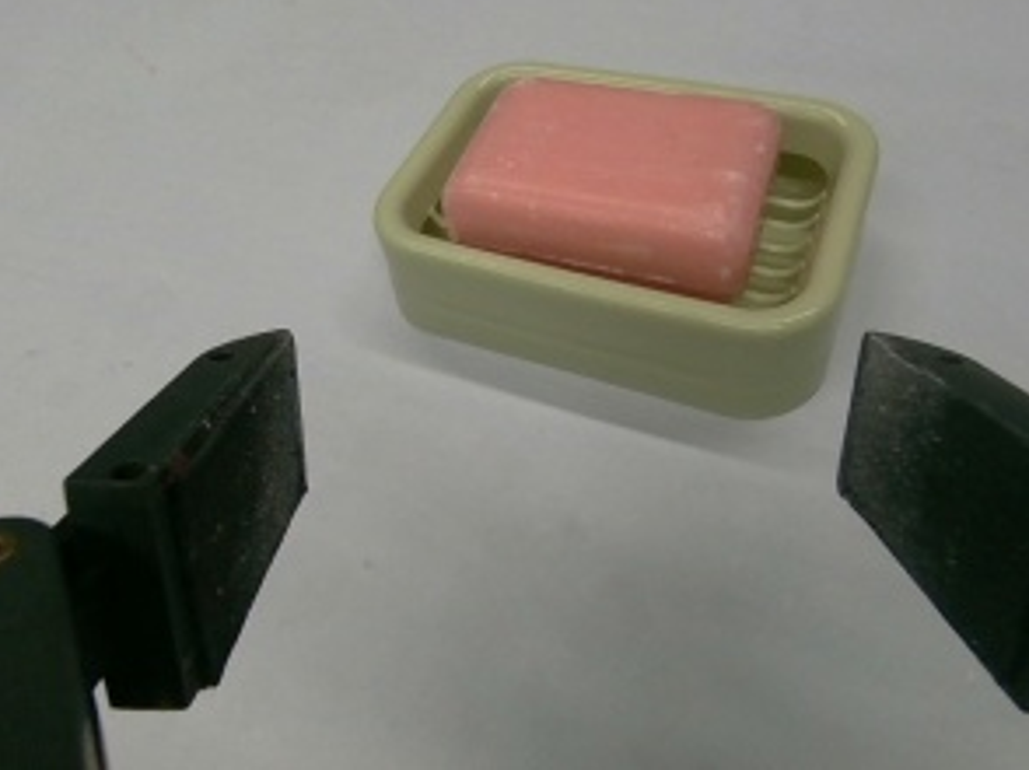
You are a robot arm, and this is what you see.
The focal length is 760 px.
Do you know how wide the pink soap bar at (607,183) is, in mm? 73
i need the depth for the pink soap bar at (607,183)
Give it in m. 0.180
